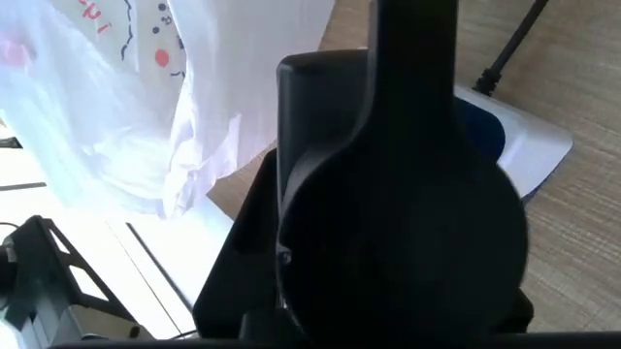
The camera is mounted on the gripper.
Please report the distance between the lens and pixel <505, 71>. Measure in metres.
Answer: About 0.171 metres.
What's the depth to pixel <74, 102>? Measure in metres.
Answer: About 0.237 metres.
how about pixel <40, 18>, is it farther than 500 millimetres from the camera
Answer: No.
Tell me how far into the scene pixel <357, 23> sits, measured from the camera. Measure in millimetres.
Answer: About 223 millimetres.
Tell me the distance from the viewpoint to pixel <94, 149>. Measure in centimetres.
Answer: About 25.2 centimetres.
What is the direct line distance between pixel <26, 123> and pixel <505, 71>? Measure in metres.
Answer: About 0.308 metres.
